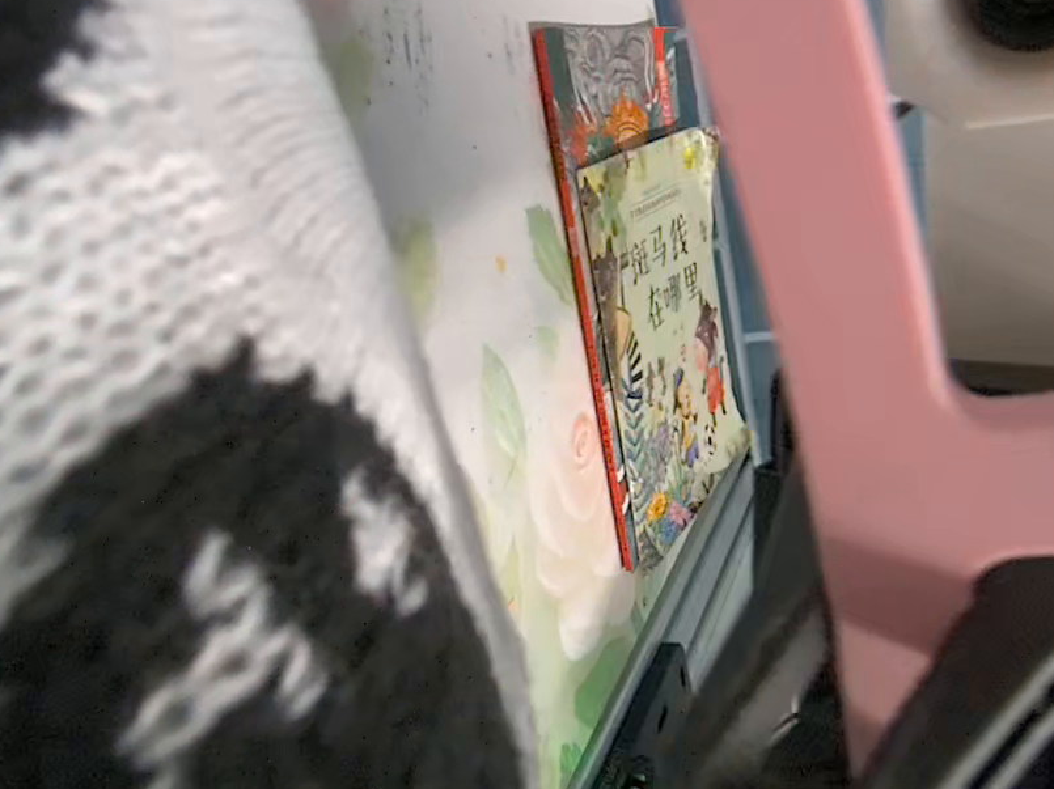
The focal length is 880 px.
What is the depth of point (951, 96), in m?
0.11
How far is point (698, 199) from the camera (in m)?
0.49
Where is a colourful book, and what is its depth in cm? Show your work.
Position in the image: (654, 190)
Opposite edges: (642, 147), (684, 527)
Size in pixels = sqrt((684 - 642)^2 + (527 - 147)^2) = 382 px
True size ≈ 18.6 cm
Distance from the camera = focal length * true size / size in pixels = 880 * 18.6 / 382 = 42.8 cm
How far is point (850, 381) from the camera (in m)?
0.10
